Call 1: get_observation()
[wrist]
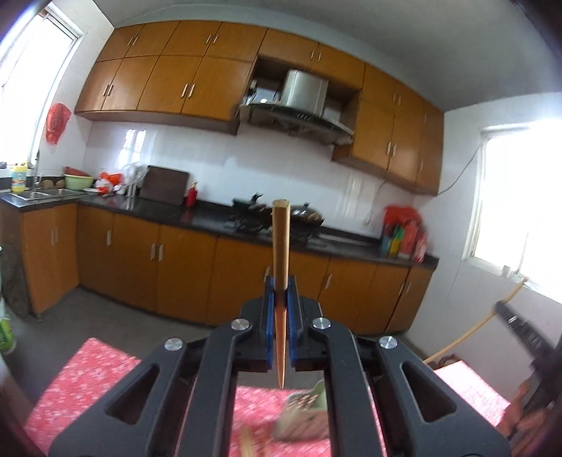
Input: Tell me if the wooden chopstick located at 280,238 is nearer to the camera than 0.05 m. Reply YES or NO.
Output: NO
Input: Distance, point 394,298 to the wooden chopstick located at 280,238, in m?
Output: ~1.94 m
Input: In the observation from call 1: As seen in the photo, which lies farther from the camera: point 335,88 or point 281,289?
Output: Point 335,88
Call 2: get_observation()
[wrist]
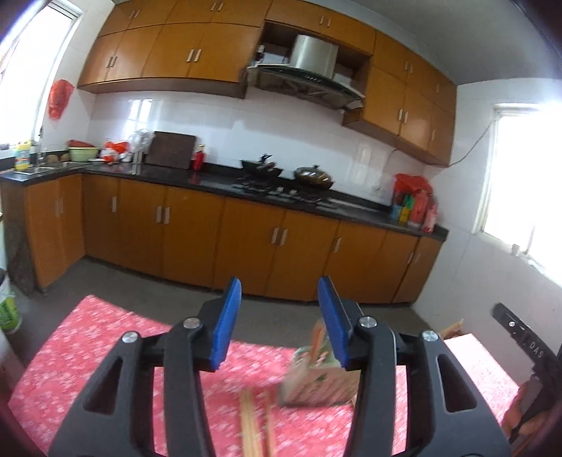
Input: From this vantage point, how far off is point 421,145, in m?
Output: ~1.54 m
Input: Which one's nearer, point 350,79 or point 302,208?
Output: Point 302,208
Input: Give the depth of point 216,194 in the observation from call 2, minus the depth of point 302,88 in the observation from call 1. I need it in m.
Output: -0.19 m
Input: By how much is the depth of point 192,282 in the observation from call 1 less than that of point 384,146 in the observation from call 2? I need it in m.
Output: 0.56 m
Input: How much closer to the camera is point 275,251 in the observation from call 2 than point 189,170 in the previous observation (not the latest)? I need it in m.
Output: 0.30 m
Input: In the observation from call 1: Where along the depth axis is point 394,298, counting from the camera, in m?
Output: ~1.64 m
